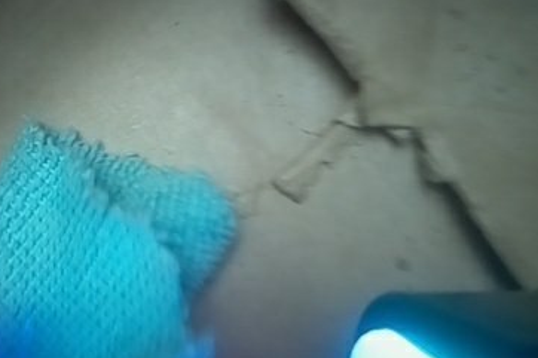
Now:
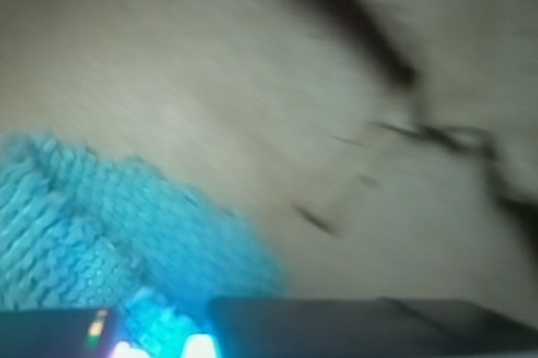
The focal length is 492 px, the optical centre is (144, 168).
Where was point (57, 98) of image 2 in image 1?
[96, 100]
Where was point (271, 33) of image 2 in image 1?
[257, 50]
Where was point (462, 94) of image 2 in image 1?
[401, 98]
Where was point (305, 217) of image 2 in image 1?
[277, 190]
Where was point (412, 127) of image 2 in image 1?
[360, 123]
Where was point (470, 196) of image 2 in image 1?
[403, 176]
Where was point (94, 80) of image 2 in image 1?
[123, 86]
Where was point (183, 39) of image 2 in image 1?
[190, 54]
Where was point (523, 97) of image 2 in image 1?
[452, 100]
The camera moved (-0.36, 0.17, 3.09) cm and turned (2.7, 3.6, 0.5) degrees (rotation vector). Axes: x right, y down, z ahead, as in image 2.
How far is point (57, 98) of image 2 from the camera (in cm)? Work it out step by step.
Match in image 1: (96, 100)
Lens distortion: small
Without the rotation = (96, 100) rotated by (-2.7, -3.6, -0.5) degrees = (64, 124)
Disparity in y = 124 - 98 = 26 px
Pixels from centre = 124 - 168 = -44 px
Depth = (focal length · move down - pixels from centre · move ahead) / disparity = (492 · 0.17 - (-44) · 3.09) / 26 = (83.64 - (-135.96)) / 26 = 219.6 / 26 = 8.4 cm
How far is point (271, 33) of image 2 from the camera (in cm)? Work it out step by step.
Match in image 1: (257, 50)
Lens distortion: small
Without the rotation = (257, 50) rotated by (-2.7, -3.6, -0.5) degrees = (223, 75)
Disparity in x = 223 - 271 = -48 px
Pixels from centre = 223 - 144 = 79 px
Depth = (focal length · move right - pixels from centre · move ahead) / disparity = (492 · (-0.36) - 79 · 3.09) / (-48) = (-177.12 - 244.11) / (-48) = -421.23 / (-48) = 8.8 cm
